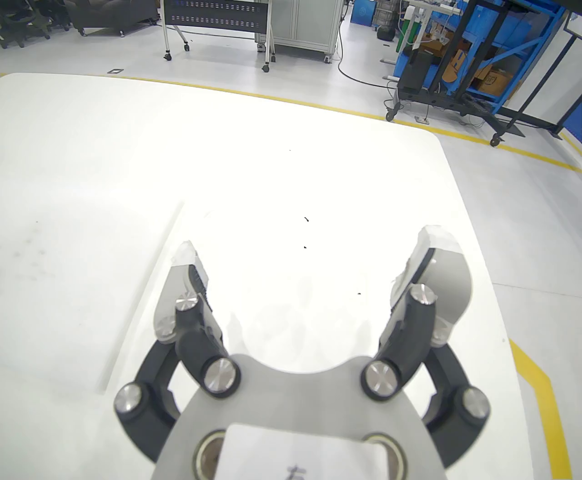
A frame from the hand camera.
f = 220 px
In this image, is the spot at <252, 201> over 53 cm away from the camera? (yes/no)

No

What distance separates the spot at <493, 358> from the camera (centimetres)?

The depth is 19 cm.

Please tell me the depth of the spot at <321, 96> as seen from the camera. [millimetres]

Looks like 2071 mm.

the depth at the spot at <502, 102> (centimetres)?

About 215 cm.

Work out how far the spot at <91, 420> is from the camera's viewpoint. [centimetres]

It's about 13 cm away.

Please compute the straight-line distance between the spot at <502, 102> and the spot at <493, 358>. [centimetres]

Somewhere around 317 cm.

